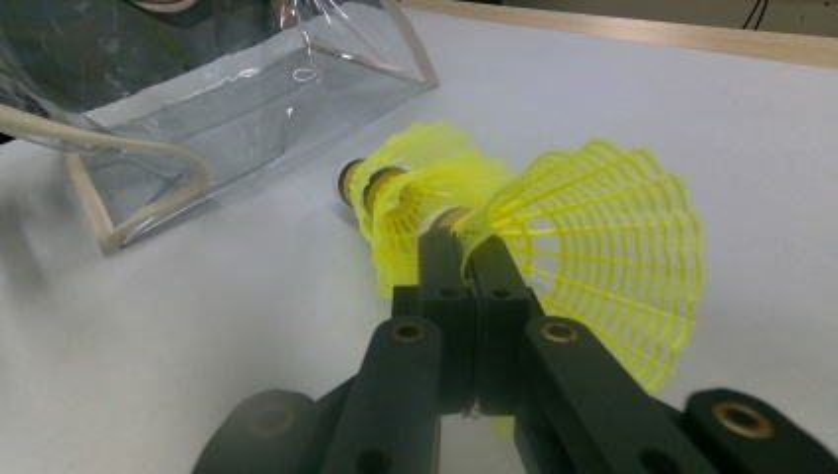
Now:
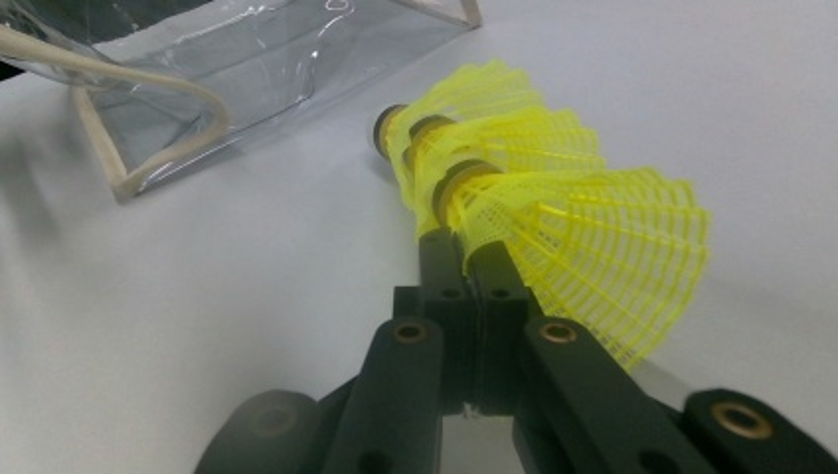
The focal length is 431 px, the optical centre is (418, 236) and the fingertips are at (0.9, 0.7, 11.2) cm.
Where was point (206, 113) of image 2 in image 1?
[188, 171]
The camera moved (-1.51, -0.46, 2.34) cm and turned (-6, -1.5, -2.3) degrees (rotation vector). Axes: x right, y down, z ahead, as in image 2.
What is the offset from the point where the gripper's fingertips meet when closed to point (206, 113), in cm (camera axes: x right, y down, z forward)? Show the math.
Same point in image 1: (188, 171)
Lens distortion: small
With the camera's turn undone = (188, 171) rotated by (6, 1.5, 2.3) degrees = (201, 116)
Parallax in x = 201 - 206 = -5 px, too small to triangulate
Estimated depth ~ 25.1 cm
Right of the camera ~ -12.5 cm
Down from the camera ~ -7.2 cm
From the fingertips = (right, down, depth) - fingertips = (-12.5, -7.2, 25.1) - (0.9, 0.7, 11.2) = (-13.4, -7.9, 13.9) cm
Between the fingers? no
